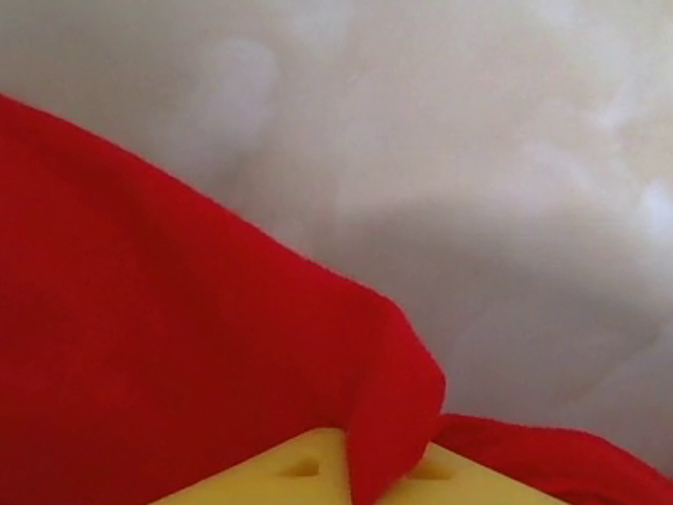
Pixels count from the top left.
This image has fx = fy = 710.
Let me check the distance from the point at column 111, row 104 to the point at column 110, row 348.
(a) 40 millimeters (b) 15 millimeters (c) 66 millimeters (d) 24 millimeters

a

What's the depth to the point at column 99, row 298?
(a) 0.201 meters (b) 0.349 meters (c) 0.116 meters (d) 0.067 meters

c

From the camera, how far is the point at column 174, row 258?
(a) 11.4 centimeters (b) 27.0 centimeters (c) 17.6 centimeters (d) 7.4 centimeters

a

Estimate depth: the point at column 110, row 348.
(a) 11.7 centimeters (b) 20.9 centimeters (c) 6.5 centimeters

a

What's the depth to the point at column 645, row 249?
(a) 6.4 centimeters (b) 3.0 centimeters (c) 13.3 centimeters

c

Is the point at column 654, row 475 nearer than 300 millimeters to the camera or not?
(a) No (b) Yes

b

